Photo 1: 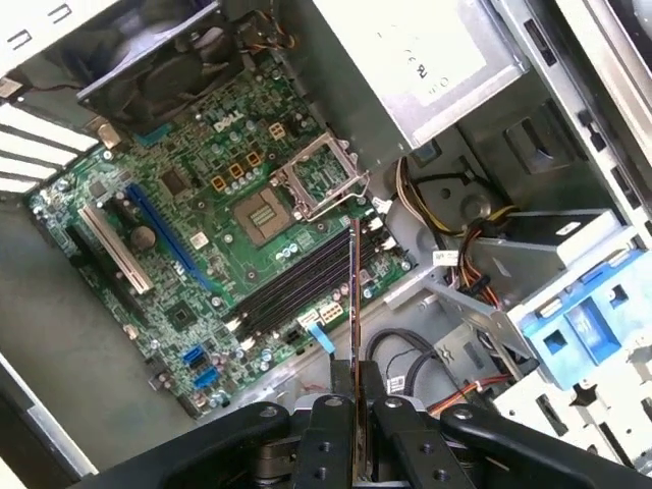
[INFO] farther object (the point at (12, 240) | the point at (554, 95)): The point at (12, 240).
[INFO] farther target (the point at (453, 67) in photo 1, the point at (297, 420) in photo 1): The point at (453, 67) in photo 1.
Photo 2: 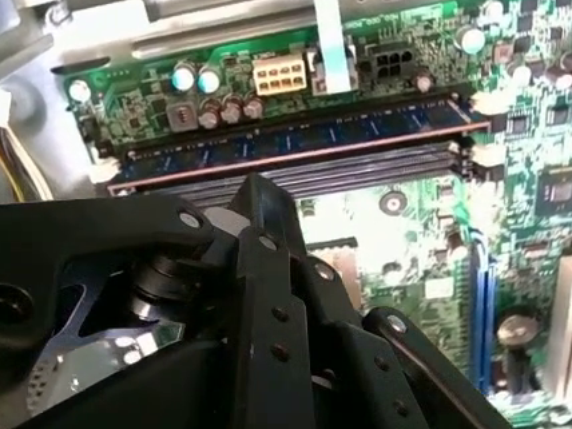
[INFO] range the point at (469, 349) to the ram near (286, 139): 6.2 inches.
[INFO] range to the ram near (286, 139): 7.7 inches.
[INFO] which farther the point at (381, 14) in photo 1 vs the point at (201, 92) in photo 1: The point at (201, 92) in photo 1.
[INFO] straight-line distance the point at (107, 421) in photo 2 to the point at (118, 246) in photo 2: 1.4 inches.
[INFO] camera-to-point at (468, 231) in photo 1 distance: 13.1 inches.
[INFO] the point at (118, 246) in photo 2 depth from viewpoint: 3.6 inches.
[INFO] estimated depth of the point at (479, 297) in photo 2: 9.8 inches.
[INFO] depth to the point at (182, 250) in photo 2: 4.2 inches.
